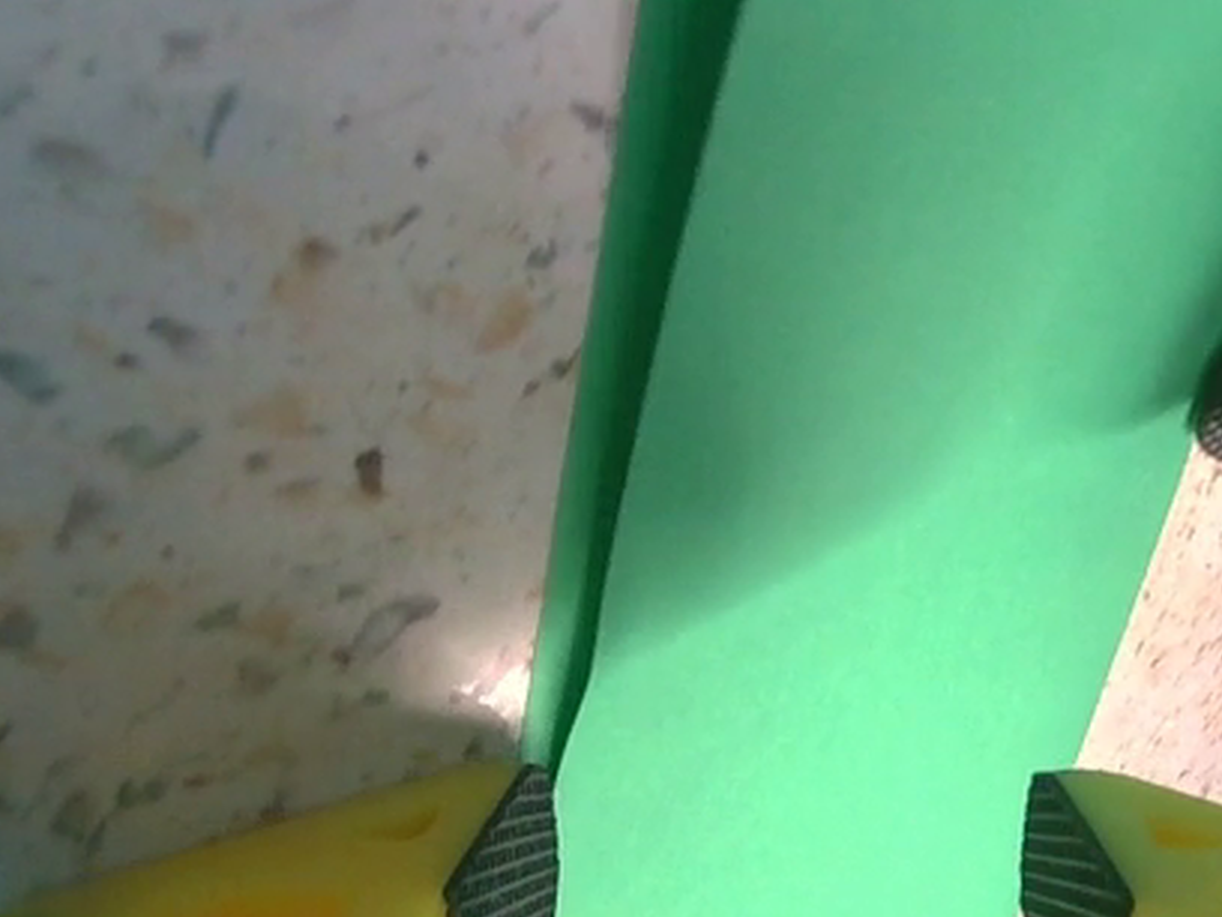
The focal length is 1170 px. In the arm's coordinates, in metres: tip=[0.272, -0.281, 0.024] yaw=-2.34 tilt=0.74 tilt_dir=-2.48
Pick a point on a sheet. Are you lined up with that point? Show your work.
Sheet: pixel (1013, 274)
Where the gripper would land if lowered vertically: (677, 714)
Gap right in the image ≈ 0.039 m
Gap up in the image ≈ 0.030 m
Image right, in the arm's axes = (cos(yaw), sin(yaw)) = (cos(-2.34), sin(-2.34)) = (-0.696, -0.718)
Image up, in the arm's axes = (-sin(yaw), cos(yaw)) = (0.718, -0.696)
Move = gap right × image right + gap up × image up = 0.039 × (-0.696, -0.718) + 0.030 × (0.718, -0.696) = (-0.006, -0.049) m
New position = tip + move = (0.272, -0.281) + (-0.006, -0.049) = (0.266, -0.330) m
Length of the move = √((-0.006)² + (-0.049)²) = 0.049 m
Lined up (within 0.02 m)? 0.049 ≥ 0.02, so no
